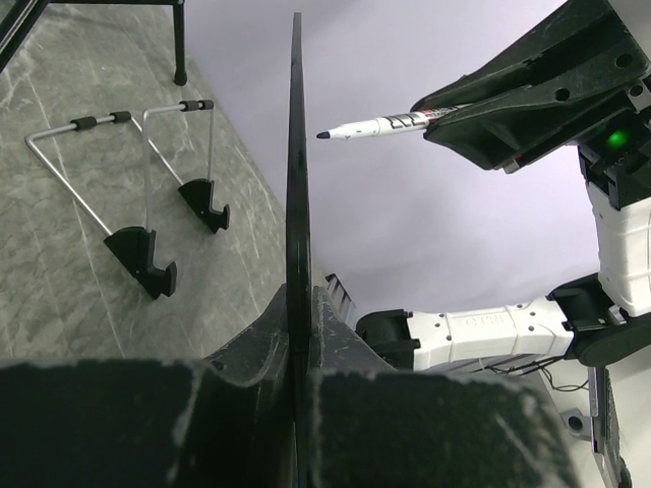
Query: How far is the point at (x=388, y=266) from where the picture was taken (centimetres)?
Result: Approximately 80.1 centimetres
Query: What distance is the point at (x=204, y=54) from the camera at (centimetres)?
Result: Approximately 72.4 centimetres
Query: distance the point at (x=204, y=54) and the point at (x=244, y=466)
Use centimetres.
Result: Approximately 79.7 centimetres
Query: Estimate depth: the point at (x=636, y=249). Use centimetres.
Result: Approximately 39.8 centimetres
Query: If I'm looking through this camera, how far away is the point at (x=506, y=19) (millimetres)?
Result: Approximately 637 millimetres
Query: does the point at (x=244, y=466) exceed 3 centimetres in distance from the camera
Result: Yes
